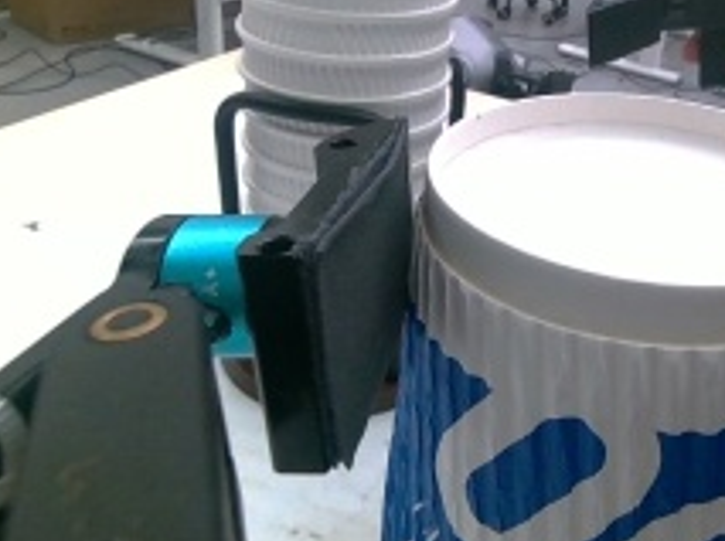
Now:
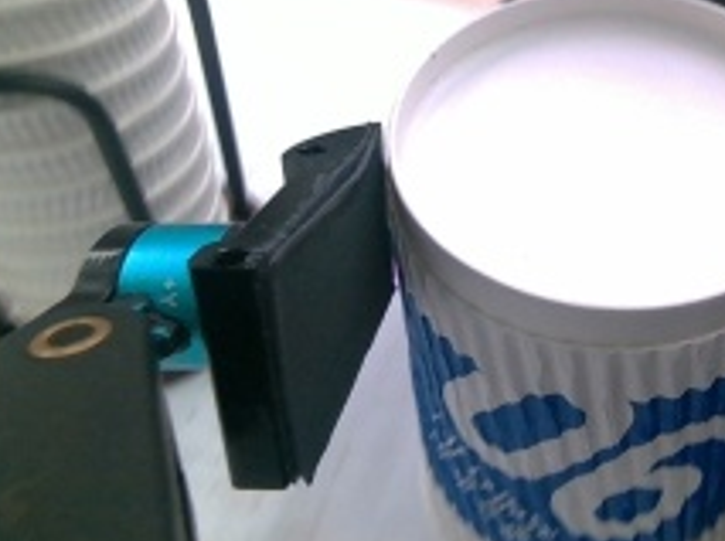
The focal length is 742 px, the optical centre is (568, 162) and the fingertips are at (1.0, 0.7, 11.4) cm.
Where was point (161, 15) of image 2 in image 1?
[441, 100]
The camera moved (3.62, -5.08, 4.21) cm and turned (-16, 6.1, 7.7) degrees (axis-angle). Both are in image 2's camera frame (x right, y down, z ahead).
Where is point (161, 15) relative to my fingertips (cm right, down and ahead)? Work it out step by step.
Match in image 1: (441, 100)
Lens distortion: small
Without the rotation = (441, 100) rotated by (16, -6.1, -7.7) degrees = (324, -98)
Parallax in x = 324 − 161 = 163 px
Pixels from centre = 324 − 568 = -244 px
Depth = (focal length × move right − pixels from centre × move ahead) ÷ parallax = (742 × 3.62 − (-244) × 4.21) ÷ 163 = (2686.04 − (-1027.24)) ÷ 163 = 3713.28 ÷ 163 = 22.8 cm
Right of the camera = (x − centre x) × depth ÷ focal length = (161 − 568) × 22.8 ÷ 742 = -12.5 cm
Down from the camera = (y − centre y) × depth ÷ focal length = (15 − 162) × 22.8 ÷ 742 = -4.5 cm
From the fingertips = (right, down, depth) − fingertips = (-12.5, -4.5, 22.8) − (1.0, 0.7, 11.4) = (-13.5, -5.2, 11.4) cm
Would closing now pinch that exact spot? no
